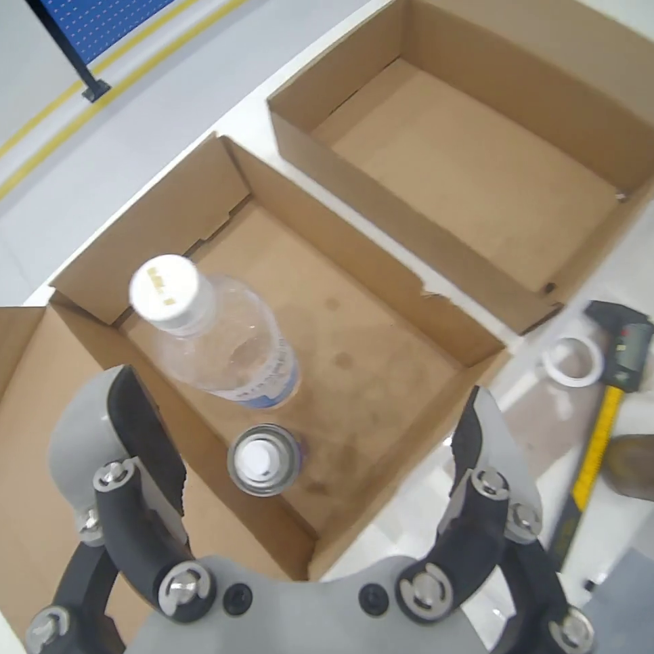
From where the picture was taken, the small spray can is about 185 mm away.
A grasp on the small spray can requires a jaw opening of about 45 mm.
